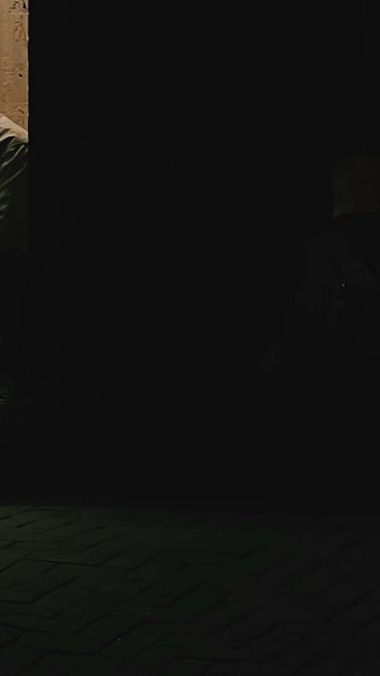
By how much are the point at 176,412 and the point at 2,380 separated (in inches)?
32.2

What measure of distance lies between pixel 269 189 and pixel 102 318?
88 cm

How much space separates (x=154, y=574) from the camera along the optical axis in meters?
7.86

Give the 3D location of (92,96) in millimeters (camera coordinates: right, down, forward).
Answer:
(-404, -1004, 9405)

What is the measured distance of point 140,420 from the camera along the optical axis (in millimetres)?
9506

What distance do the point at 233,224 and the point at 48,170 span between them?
81 centimetres

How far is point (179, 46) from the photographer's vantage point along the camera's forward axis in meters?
9.38

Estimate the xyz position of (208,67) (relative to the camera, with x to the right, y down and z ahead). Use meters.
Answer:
(0.08, -1.12, 9.38)

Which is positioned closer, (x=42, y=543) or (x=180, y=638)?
(x=180, y=638)

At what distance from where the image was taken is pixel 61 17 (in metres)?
9.42

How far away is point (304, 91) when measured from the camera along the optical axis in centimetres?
947

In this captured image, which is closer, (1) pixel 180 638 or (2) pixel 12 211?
(1) pixel 180 638

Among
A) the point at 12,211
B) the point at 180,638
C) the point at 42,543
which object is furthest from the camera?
the point at 12,211

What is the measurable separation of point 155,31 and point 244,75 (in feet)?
1.35

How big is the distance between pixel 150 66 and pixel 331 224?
103 centimetres

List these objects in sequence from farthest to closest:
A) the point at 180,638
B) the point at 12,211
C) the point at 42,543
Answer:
the point at 12,211 → the point at 42,543 → the point at 180,638

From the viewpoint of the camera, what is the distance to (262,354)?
9346 mm

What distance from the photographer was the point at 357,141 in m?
9.41

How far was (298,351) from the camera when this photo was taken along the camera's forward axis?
9033mm

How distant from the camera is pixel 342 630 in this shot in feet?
23.2

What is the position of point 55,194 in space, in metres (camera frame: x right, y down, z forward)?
(-0.56, -0.60, 9.48)

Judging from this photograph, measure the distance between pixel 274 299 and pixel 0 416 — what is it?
1.27 metres
